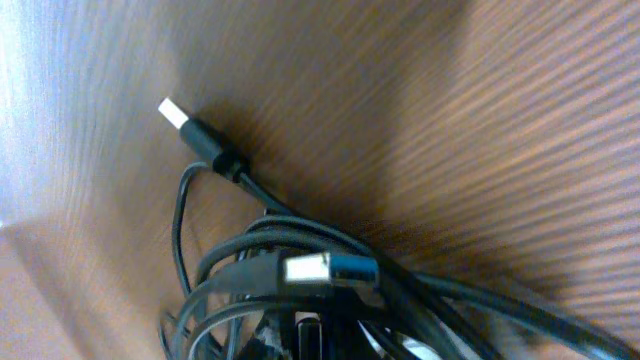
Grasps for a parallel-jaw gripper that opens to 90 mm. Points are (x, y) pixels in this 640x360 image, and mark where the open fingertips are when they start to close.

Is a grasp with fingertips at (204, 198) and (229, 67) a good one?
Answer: Yes

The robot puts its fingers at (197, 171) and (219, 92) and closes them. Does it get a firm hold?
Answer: Yes

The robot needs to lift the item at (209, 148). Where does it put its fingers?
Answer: [[203, 197], [232, 71]]

